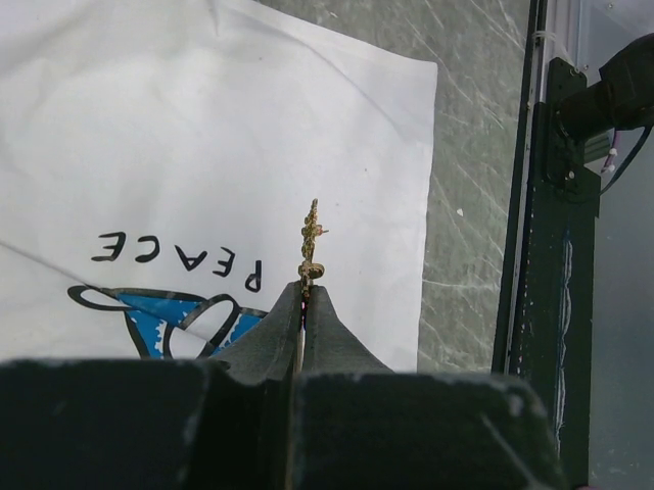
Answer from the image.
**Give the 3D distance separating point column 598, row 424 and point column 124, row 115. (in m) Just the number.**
0.621

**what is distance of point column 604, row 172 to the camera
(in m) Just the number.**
0.575

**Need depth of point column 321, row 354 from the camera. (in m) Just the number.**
0.084

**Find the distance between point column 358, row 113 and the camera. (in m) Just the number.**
0.425

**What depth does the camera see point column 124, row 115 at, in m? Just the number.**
0.334

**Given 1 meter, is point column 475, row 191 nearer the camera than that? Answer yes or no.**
Yes

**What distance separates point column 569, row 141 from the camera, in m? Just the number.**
0.540

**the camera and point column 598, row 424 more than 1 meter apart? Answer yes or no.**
No

